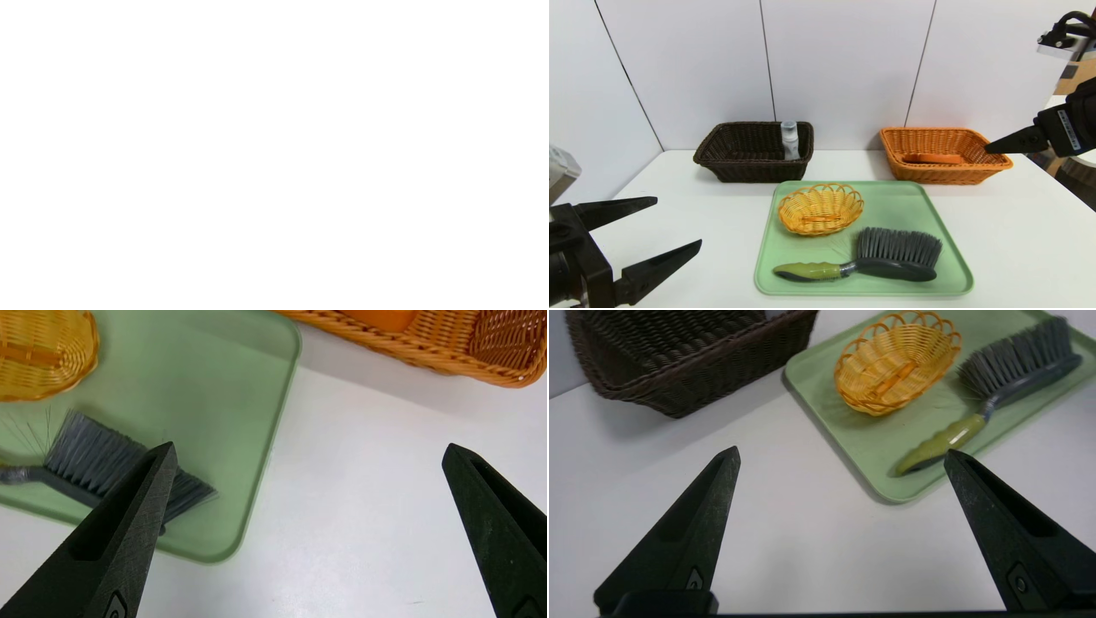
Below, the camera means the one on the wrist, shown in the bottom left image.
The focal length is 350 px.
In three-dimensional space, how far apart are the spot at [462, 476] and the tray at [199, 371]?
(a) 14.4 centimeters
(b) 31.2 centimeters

(b) 31.2 centimeters

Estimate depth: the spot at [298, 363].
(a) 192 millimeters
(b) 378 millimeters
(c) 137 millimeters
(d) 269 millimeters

(b) 378 millimeters

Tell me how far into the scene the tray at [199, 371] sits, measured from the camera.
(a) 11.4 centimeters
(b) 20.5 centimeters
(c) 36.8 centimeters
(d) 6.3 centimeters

(c) 36.8 centimeters

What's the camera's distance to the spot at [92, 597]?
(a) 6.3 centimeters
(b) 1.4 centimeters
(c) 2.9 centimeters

(a) 6.3 centimeters

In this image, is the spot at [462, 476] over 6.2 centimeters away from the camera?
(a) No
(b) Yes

(b) Yes

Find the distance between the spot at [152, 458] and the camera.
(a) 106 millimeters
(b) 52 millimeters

(a) 106 millimeters

